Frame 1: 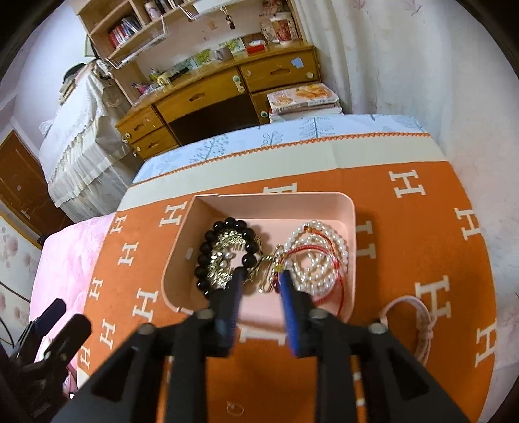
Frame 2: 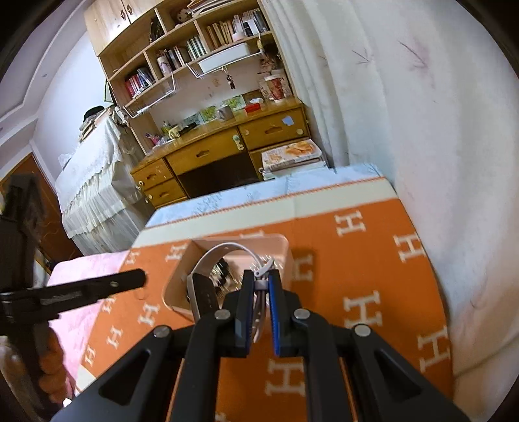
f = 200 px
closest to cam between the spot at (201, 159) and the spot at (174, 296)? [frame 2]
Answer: the spot at (174, 296)
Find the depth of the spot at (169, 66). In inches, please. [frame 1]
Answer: 39.3in
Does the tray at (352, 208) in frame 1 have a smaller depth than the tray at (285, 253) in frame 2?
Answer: yep
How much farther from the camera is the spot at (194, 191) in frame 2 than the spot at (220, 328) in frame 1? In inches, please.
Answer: 48.8in
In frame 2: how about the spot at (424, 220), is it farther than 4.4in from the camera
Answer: yep
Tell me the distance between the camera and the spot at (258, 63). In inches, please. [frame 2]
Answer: 41.8in
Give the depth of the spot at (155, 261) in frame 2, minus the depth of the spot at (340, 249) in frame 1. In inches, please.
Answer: 8.8in
